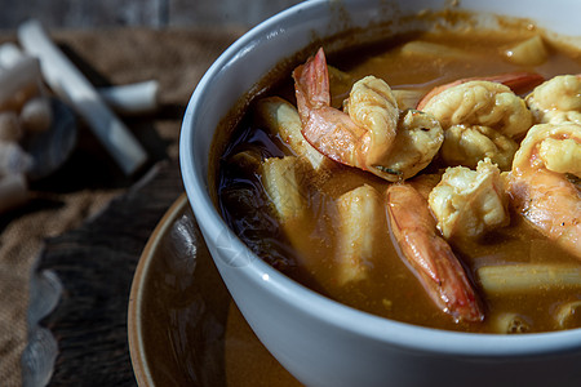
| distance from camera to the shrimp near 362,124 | 37.7 cm |
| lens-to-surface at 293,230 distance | 37.2 cm |
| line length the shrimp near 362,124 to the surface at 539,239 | 7.3 cm |
